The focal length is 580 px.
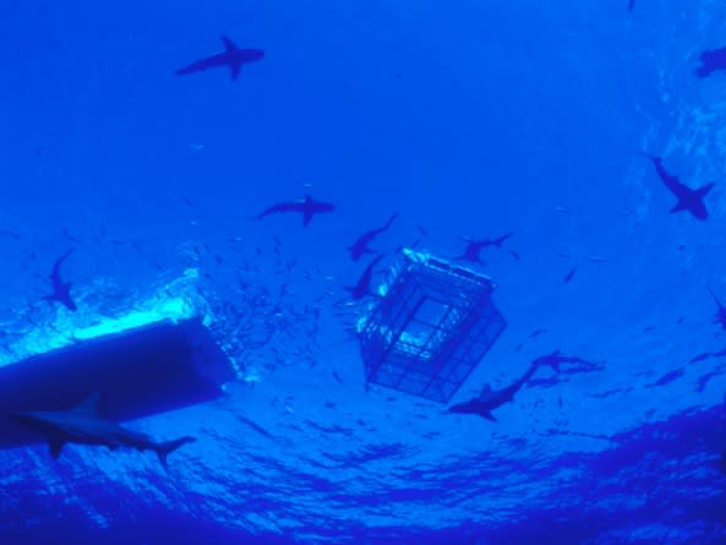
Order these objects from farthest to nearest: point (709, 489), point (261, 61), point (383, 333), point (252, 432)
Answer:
1. point (709, 489)
2. point (252, 432)
3. point (383, 333)
4. point (261, 61)

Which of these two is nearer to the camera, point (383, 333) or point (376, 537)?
point (383, 333)

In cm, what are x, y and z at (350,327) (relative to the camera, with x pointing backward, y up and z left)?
(-1401, -132, 30)

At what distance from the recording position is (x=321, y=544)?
941 inches

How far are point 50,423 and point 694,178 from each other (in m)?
11.8

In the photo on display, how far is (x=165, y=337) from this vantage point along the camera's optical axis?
39.7ft

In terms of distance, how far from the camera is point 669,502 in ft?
70.8

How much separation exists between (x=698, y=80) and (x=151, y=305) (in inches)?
473

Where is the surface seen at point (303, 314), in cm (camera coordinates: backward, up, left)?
(-1377, -98, 143)

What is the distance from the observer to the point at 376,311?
41.9 feet

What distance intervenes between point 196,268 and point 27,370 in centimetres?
411

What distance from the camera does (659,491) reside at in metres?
21.1

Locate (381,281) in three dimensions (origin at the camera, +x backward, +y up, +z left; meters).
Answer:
(-12.78, -0.19, -0.39)

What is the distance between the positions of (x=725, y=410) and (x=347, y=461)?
1174 centimetres

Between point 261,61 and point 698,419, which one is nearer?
point 261,61

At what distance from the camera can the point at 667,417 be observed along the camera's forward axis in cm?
1811

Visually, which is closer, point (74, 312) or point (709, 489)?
point (74, 312)

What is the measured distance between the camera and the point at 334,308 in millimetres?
13486

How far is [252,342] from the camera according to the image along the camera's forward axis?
47.8 ft

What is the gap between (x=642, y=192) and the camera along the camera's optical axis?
11.8m

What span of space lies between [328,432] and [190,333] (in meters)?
6.79

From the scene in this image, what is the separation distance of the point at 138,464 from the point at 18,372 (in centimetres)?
798

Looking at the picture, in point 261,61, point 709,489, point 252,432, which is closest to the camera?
point 261,61
